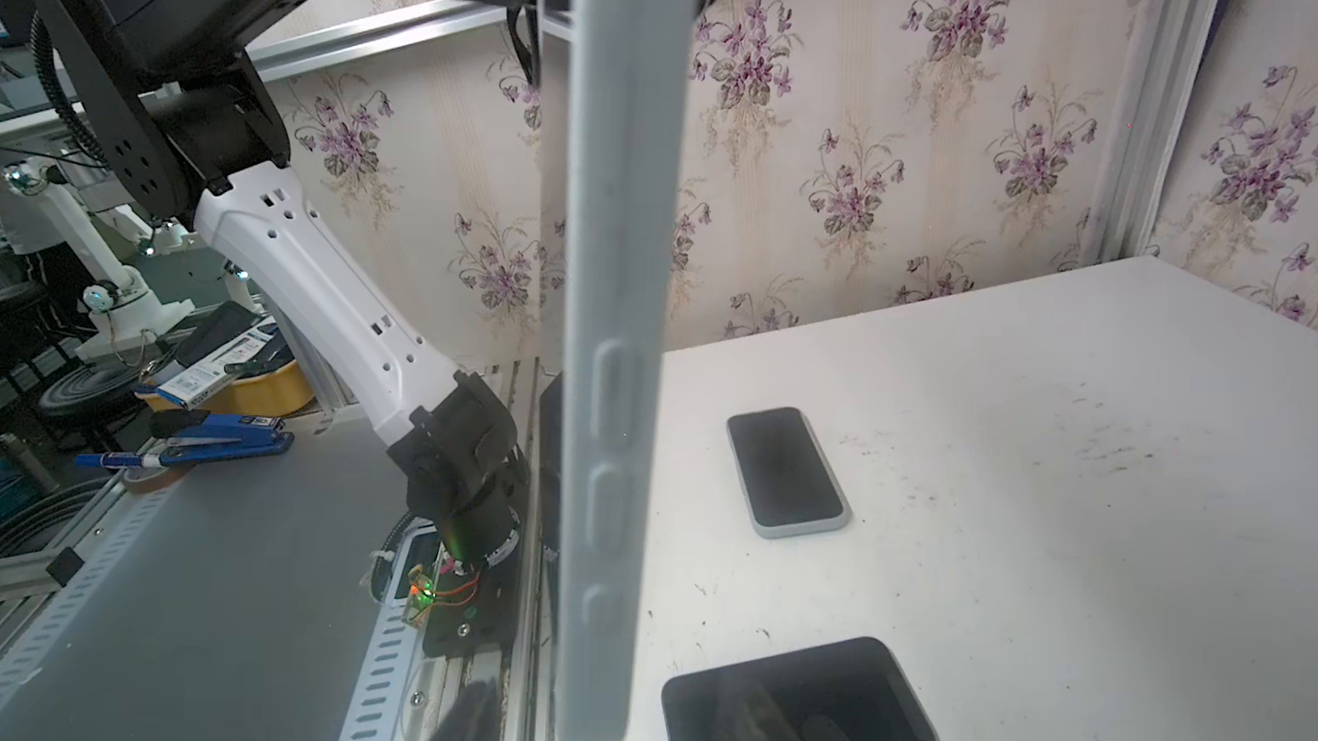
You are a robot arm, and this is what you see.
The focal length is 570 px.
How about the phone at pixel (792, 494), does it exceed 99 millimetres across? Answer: no
